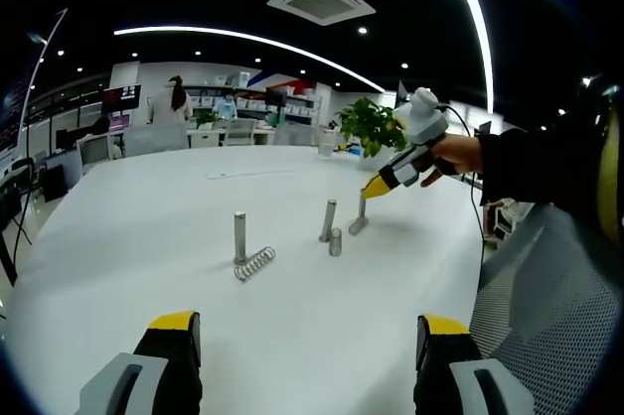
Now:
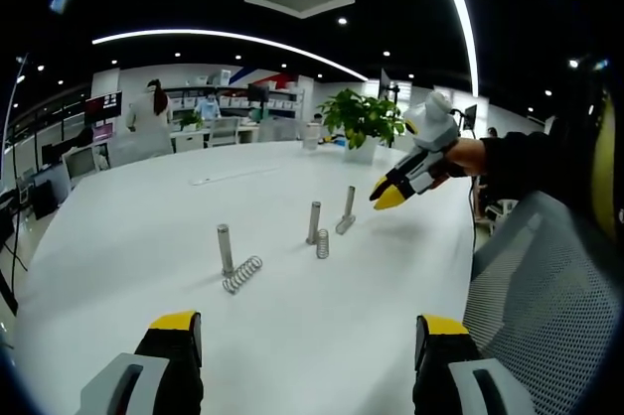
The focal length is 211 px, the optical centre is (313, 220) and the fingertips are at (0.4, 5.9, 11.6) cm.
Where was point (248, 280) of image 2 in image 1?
[260, 270]
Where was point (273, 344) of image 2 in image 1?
[282, 333]
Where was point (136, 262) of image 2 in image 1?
[146, 245]
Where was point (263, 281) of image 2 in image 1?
[275, 272]
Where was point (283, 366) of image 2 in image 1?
[290, 357]
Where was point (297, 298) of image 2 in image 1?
[308, 291]
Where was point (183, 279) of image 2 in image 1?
[193, 264]
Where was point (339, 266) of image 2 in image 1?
[350, 265]
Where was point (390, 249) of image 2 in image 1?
[400, 251]
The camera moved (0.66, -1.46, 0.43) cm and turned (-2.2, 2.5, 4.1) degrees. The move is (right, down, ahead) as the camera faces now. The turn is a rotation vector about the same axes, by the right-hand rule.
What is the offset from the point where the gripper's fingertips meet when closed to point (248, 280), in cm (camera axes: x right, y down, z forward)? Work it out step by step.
In image 1: (260, 270)
Lens distortion: too large to triangulate
Depth ≈ 20.9 cm
Right of the camera ≈ -6.8 cm
Down from the camera ≈ 6.4 cm
From the fingertips = (right, down, depth) − fingertips = (-6.8, 6.4, 20.9) − (0.4, 5.9, 11.6) = (-7.2, 0.5, 9.3) cm
Between the fingers? no
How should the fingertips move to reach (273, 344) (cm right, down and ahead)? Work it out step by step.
In image 1: (282, 333)
Lens distortion: too large to triangulate
Depth ≈ 14.6 cm
Right of the camera ≈ -3.2 cm
Down from the camera ≈ 10.0 cm
From the fingertips = (right, down, depth) − fingertips = (-3.2, 10.0, 14.6) − (0.4, 5.9, 11.6) = (-3.6, 4.1, 3.0) cm
Between the fingers? no
